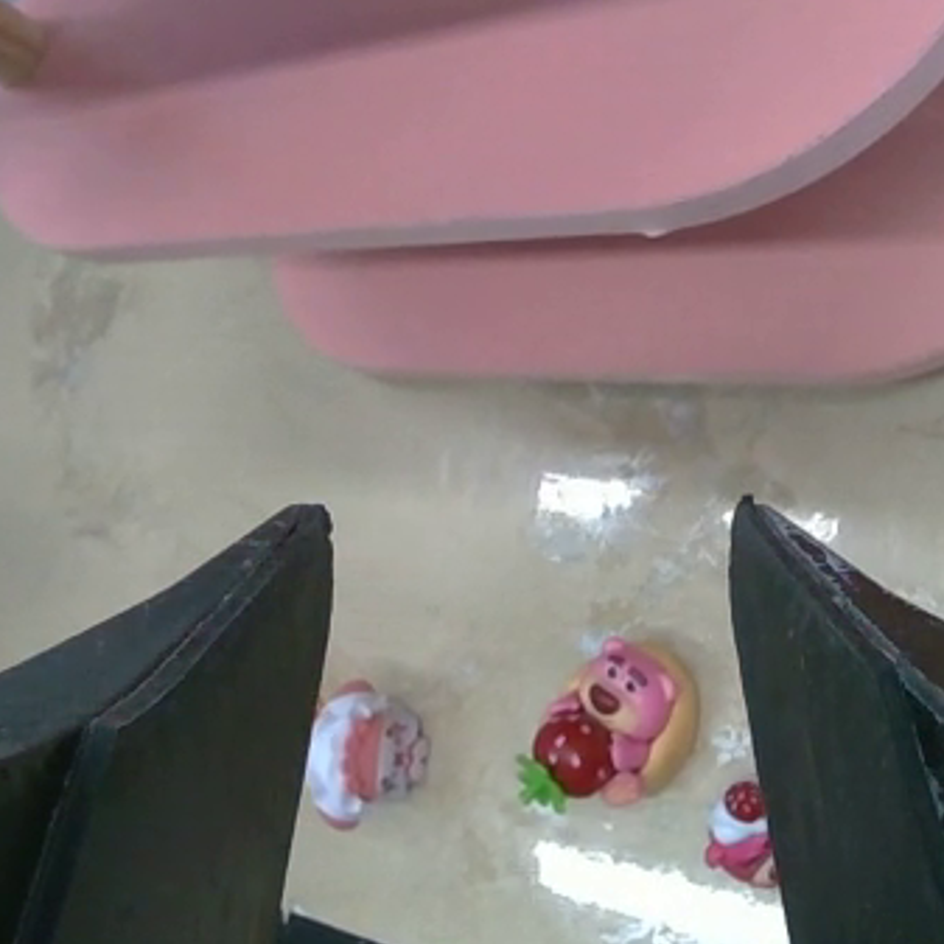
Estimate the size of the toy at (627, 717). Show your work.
Physical size ≈ 6.5 cm
Edge pixels: (574, 797), (671, 653)
Apparent size = √((671 - 574)² + (797 - 653)²) = 174 px
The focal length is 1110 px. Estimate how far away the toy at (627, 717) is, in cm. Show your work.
Depth = focal length · physical size / apparent size = 1110 · 6.5 / 174 = 41.5 cm
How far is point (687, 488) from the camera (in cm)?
45.8
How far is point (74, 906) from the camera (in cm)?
6.7
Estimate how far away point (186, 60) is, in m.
0.384
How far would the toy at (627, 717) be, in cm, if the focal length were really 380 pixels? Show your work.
Depth = focal length · physical size / apparent size = 380 · 6.5 / 174 = 14.2 cm
